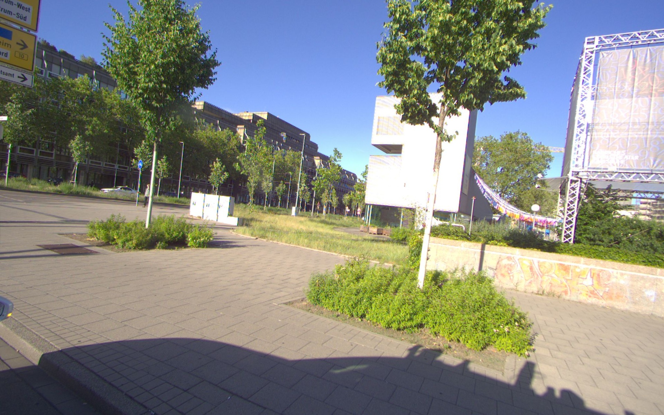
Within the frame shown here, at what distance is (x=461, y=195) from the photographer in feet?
104

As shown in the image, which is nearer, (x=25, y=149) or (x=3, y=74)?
(x=3, y=74)

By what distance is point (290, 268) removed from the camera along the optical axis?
7448 millimetres

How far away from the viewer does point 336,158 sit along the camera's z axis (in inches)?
1496

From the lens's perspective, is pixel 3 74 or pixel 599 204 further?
pixel 599 204

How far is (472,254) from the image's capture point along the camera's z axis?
8441 mm

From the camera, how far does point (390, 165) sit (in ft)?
114

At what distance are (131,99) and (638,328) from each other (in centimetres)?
1123

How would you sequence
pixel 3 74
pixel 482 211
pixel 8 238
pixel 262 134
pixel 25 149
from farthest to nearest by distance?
pixel 25 149 → pixel 482 211 → pixel 262 134 → pixel 3 74 → pixel 8 238

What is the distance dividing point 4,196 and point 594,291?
27.5 meters

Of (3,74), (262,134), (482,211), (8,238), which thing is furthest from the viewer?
(482,211)

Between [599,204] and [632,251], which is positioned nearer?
[632,251]

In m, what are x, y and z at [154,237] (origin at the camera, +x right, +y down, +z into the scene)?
(-4.27, 0.48, 8.16)

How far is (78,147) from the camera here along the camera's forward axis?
37.2m

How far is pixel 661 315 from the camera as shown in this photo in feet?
21.9

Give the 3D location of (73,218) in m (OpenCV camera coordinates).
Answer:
(-9.52, 0.07, 12.49)

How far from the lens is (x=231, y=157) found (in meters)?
78.8

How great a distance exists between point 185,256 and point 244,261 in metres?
1.27

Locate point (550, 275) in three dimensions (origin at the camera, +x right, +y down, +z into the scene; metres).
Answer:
(4.84, 1.26, 7.62)

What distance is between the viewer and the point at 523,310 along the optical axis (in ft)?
19.7

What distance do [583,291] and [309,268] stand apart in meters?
5.91

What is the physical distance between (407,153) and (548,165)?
52.6 m

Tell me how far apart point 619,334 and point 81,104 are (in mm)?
75894
